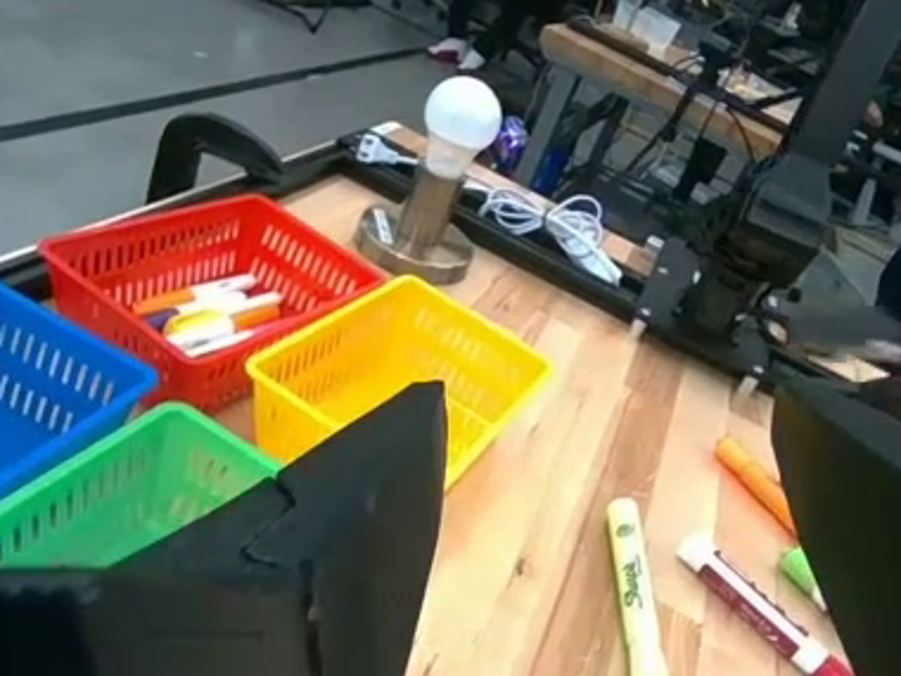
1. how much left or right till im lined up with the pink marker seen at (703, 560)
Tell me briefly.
7.8 centimetres to the right, approximately.
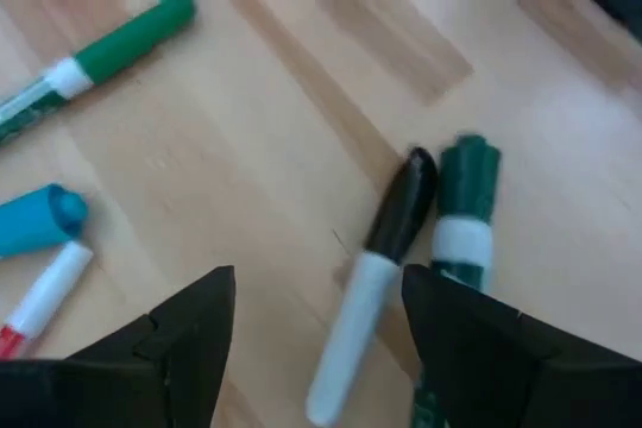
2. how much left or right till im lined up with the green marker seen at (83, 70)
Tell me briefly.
8.1 centimetres to the left, approximately.
